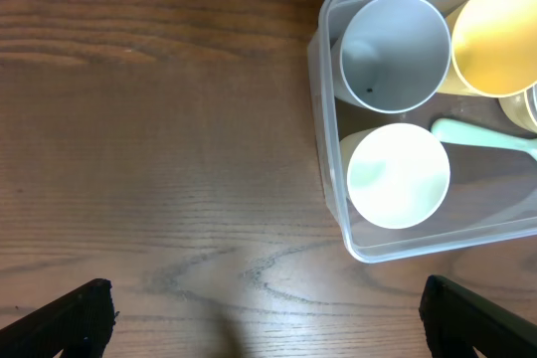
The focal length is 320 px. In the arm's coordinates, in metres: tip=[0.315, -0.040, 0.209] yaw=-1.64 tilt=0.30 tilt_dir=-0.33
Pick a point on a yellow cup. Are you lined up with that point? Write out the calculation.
Yellow cup: at (507, 31)
Where the gripper would land: (242, 176)
Offset right in the image ≈ 0.192 m
Offset up in the image ≈ 0.121 m
Image right, in the arm's axes = (cos(yaw), sin(yaw)) = (cos(-1.64), sin(-1.64)) = (-0.069, -0.998)
Image up, in the arm's axes = (-sin(yaw), cos(yaw)) = (0.998, -0.069)
Move = offset right × image right + offset up × image up = 0.192 × (-0.069, -0.998) + 0.121 × (0.998, -0.069) = (0.108, -0.200) m
Target = tip + move = (0.315, -0.040) + (0.108, -0.200) = (0.423, -0.240) m
Distance to move = √(0.108² + (-0.200)²) = 0.227 m
Lined up (within 0.02 m)? 0.227 ≥ 0.02, so no
